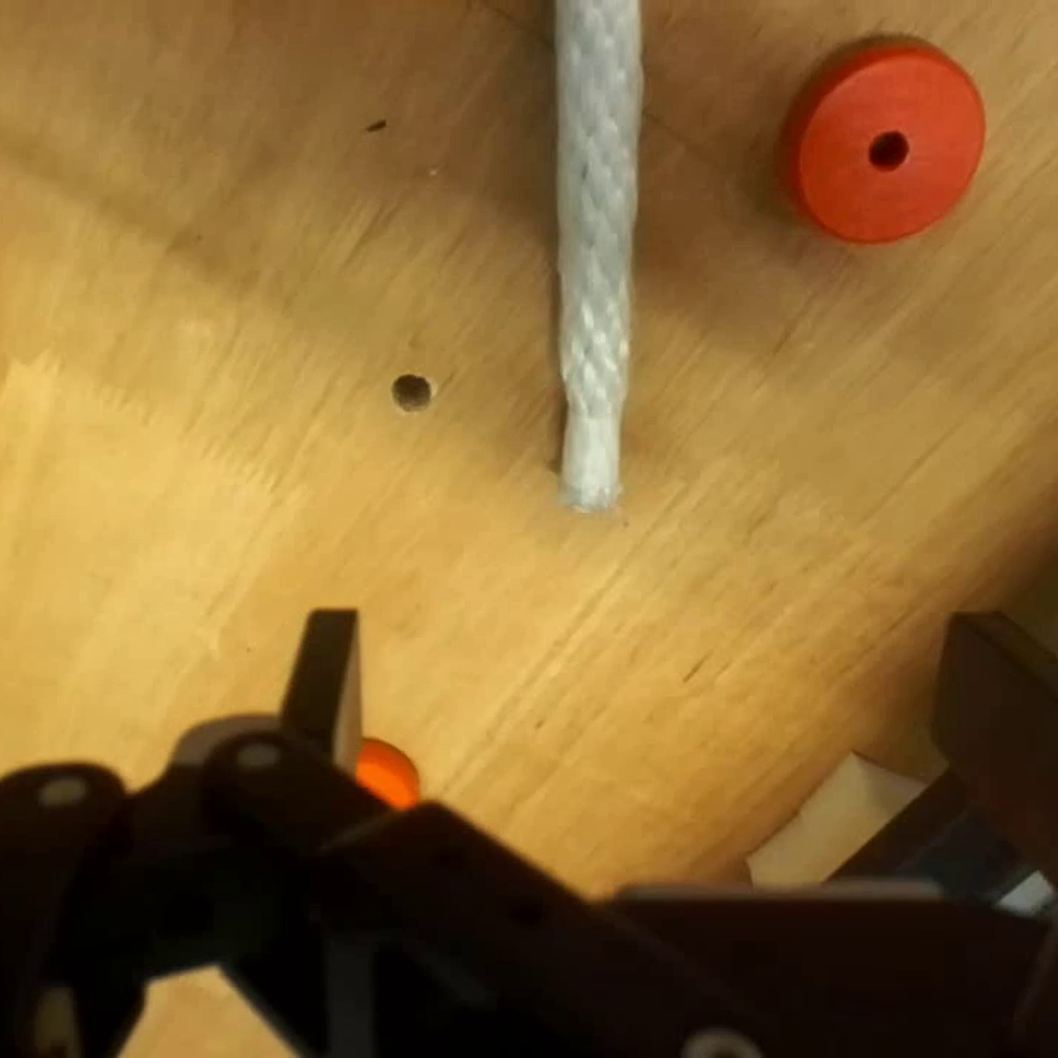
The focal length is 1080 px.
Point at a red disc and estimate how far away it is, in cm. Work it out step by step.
Pixel: (883, 137)
Edges: (785, 143), (982, 143)
Apparent size = 982 − 785 = 197 px
Physical size ≈ 3.8 cm
Depth = focal length × physical size ÷ apparent size = 1080 × 3.8 ÷ 197 = 20.8 cm
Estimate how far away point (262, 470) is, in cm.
27.3
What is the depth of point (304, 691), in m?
0.131
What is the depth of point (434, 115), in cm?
22.5
